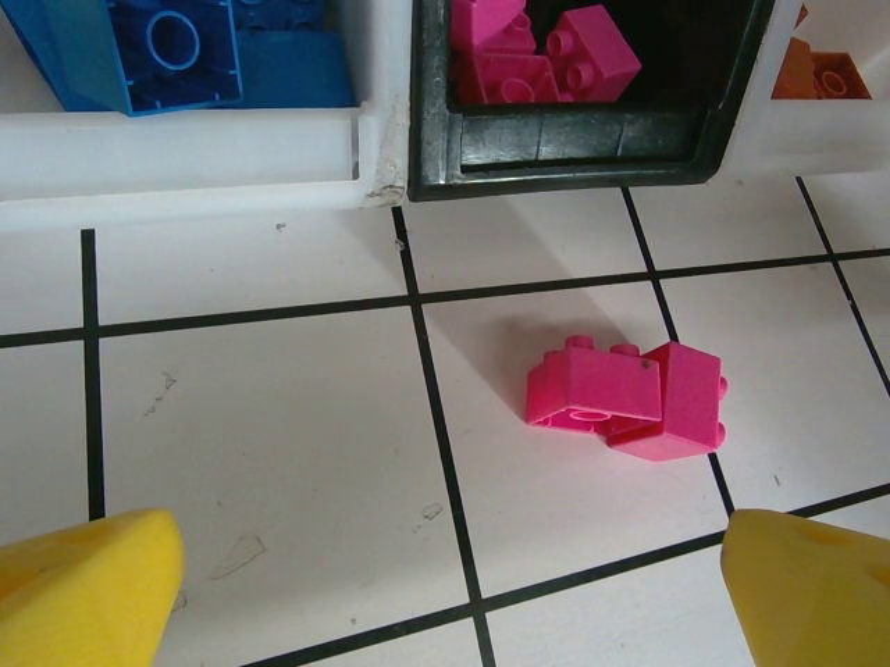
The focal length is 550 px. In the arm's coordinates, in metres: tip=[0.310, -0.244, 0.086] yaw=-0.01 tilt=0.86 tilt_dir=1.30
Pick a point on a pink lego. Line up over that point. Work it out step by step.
Pink lego: pixel (588, 52)
Spot straight below the gripper: (375, 538)
Error right in the image ≈ 0.065 m
Error up in the image ≈ 0.170 m
Image right, in the arm's axes = (cos(yaw), sin(yaw)) = (cos(-0.01), sin(-0.01)) = (1.000, -0.010)
Image up, in the arm's axes = (-sin(yaw), cos(yaw)) = (0.010, 1.000)
Move = error right × image right + error up × image up = 0.065 × (1.000, -0.010) + 0.170 × (0.010, 1.000) = (0.067, 0.169) m
New position = tip + move = (0.310, -0.244) + (0.067, 0.169) = (0.377, -0.075) m
Length of the move = √(0.067² + 0.169²) = 0.182 m
Already lined up (within 0.02 m)? 0.182 ≥ 0.02, so no
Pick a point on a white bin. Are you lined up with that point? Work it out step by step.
White bin: pixel (75, 170)
Spot straight below the gripper: (375, 538)
Error right in the image ≈ -0.087 m
Error up in the image ≈ 0.086 m
Image right, in the arm's axes = (cos(yaw), sin(yaw)) = (cos(-0.01), sin(-0.01)) = (1.000, -0.010)
Image up, in the arm's axes = (-sin(yaw), cos(yaw)) = (0.010, 1.000)
Move = error right × image right + error up × image up = -0.087 × (1.000, -0.010) + 0.086 × (0.010, 1.000) = (-0.086, 0.087) m
New position = tip + move = (0.310, -0.244) + (-0.086, 0.087) = (0.224, -0.157) m
Length of the move = √((-0.086)² + 0.087²) = 0.122 m
Lined up (within 0.02 m)? 0.122 ≥ 0.02, so no
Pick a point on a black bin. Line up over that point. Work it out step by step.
Black bin: pixel (665, 132)
Spot straight below the gripper: (375, 538)
Error right in the image ≈ 0.088 m
Error up in the image ≈ 0.133 m
Image right, in the arm's axes = (cos(yaw), sin(yaw)) = (cos(-0.01), sin(-0.01)) = (1.000, -0.010)
Image up, in the arm's axes = (-sin(yaw), cos(yaw)) = (0.010, 1.000)
Move = error right × image right + error up × image up = 0.088 × (1.000, -0.010) + 0.133 × (0.010, 1.000) = (0.089, 0.132) m
New position = tip + move = (0.310, -0.244) + (0.089, 0.132) = (0.399, -0.112) m
Length of the move = √(0.089² + 0.132²) = 0.159 m
Already lined up (within 0.02 m)? 0.159 ≥ 0.02, so no
